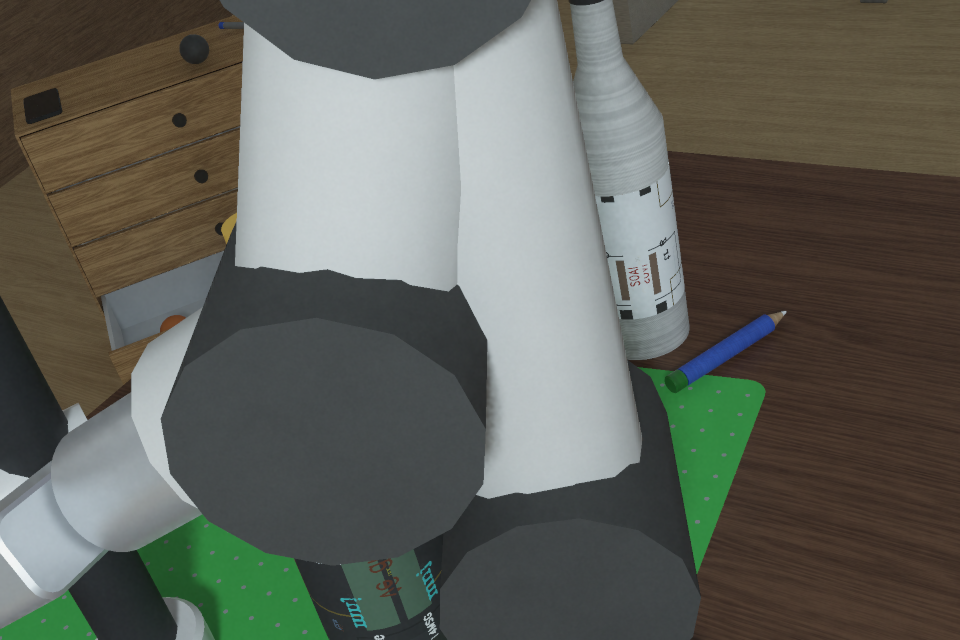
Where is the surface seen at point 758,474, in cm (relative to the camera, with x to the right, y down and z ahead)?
(18.9, 10.5, 77.7)

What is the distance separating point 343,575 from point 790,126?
7.988 feet

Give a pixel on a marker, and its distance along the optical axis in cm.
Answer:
(722,352), 87.1 cm

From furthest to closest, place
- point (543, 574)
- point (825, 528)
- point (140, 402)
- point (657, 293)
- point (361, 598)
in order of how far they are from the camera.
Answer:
point (657, 293)
point (825, 528)
point (361, 598)
point (543, 574)
point (140, 402)

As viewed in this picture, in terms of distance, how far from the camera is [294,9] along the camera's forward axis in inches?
12.50

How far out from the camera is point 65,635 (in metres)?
0.788

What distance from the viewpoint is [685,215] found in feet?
3.497

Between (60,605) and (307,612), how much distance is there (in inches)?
7.55

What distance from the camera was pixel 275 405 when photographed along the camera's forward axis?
14.11 inches

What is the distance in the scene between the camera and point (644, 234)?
0.840 m

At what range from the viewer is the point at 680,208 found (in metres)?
1.078

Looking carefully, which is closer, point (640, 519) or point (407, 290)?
point (407, 290)

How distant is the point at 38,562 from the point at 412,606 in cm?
25.8

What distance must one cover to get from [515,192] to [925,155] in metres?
2.448

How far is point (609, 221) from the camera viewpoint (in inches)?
32.84

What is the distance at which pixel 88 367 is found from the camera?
101.91 inches

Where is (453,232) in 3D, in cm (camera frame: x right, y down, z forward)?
(-0.9, -2.9, 37.4)

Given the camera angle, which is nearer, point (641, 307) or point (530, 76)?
point (530, 76)
